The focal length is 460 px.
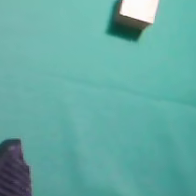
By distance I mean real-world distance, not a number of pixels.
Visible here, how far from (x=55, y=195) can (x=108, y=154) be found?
0.052m

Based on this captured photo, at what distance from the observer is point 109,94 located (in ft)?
1.331

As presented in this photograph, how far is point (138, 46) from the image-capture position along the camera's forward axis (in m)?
0.415

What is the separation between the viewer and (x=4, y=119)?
388 mm

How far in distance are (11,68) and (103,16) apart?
92mm

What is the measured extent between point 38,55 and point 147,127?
0.369 ft

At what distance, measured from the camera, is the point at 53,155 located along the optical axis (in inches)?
15.44

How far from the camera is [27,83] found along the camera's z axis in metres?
0.395

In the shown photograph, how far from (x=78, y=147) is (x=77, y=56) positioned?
0.252ft

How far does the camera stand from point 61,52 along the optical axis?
0.402 metres

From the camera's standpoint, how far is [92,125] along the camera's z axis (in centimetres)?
40.1

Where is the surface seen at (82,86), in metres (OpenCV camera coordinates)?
(-0.013, -0.010, 0.402)

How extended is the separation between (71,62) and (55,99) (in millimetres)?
35

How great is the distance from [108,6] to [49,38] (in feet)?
0.201

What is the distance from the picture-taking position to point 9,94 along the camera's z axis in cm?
39.1

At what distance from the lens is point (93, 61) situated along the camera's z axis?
0.407 m

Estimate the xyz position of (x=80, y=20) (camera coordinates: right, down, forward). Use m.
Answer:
(-0.016, -0.069, 0.408)

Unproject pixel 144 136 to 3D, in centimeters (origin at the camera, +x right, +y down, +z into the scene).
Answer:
(4.0, 3.4, 40.7)
